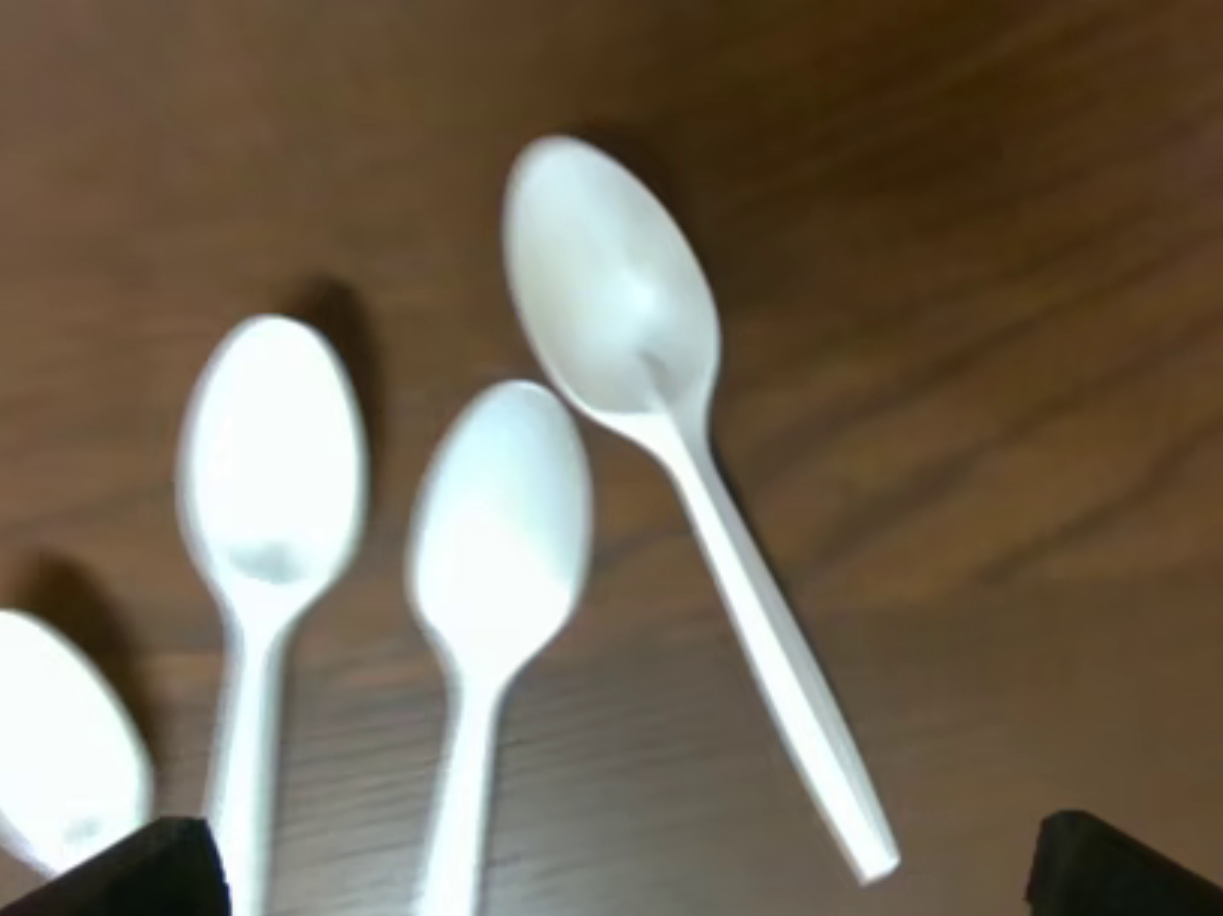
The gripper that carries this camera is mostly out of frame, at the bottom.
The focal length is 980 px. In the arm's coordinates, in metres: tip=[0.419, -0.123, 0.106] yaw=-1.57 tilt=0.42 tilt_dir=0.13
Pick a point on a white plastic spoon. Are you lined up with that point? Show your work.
White plastic spoon: at (272, 426)
Where the gripper would land: (642, 692)
Error right in the picture ≈ -0.079 m
Error up in the picture ≈ 0.057 m
Picture right, in the arm's axes = (cos(yaw), sin(yaw)) = (cos(-1.57), sin(-1.57)) = (0.001, -1.000)
Picture up, in the arm's axes = (-sin(yaw), cos(yaw)) = (1.000, 0.001)
Move = error right * picture right + error up * picture up = -0.079 * (0.001, -1.000) + 0.057 * (1.000, 0.001) = (0.057, 0.079) m
Target = tip + move = (0.419, -0.123) + (0.057, 0.079) = (0.476, -0.044) m
Length of the move = sqrt(0.057^2 + 0.079^2) = 0.097 m
Lined up (within 0.02 m)? 0.097 >= 0.02, so no
